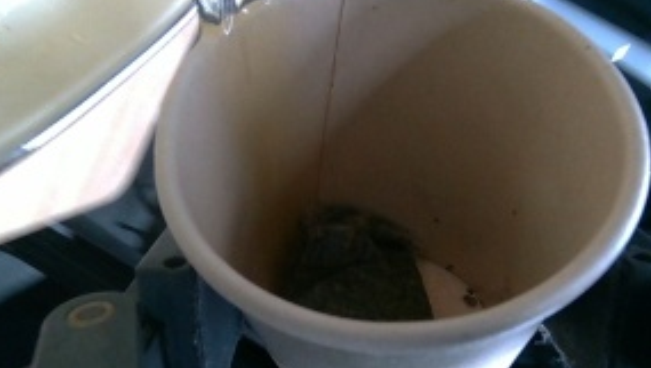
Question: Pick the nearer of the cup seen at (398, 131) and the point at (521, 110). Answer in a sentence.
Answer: Comparing the cup seen at (398, 131) and the point at (521, 110), the smaller distance from the camera belongs to the point at (521, 110).

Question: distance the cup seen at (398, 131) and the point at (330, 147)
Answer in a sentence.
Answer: The cup seen at (398, 131) and the point at (330, 147) sit about 2 centimetres from each other.

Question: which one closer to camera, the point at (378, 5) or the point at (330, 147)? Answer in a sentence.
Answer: Comparing how far the point at (378, 5) and the point at (330, 147) are from the camera, the nearer is the point at (378, 5).

